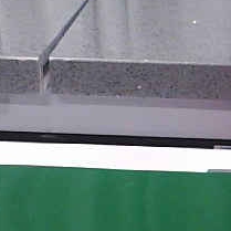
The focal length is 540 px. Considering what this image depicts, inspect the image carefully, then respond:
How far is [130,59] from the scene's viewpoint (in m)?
0.534

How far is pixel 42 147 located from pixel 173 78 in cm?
15.5

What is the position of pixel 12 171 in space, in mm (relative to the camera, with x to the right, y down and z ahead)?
(-72, 39, 381)

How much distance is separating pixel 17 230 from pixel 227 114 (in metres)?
0.299

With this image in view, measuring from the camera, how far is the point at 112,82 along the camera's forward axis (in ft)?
1.765

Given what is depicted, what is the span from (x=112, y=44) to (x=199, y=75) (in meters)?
0.106

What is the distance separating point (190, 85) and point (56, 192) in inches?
8.71

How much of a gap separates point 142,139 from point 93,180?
0.214 metres

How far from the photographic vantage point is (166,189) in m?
0.360

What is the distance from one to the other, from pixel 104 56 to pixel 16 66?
0.087 m

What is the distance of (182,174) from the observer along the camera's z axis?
14.93 inches

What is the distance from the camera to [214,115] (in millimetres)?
557

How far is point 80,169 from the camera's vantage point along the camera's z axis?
1.262ft

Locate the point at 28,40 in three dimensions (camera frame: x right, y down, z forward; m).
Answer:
(-0.093, -0.080, 0.589)

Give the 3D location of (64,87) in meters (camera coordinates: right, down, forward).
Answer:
(-0.051, -0.027, 0.545)

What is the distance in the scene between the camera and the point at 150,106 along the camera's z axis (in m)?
0.559

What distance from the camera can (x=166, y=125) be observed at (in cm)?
57.0

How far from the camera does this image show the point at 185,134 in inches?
22.55
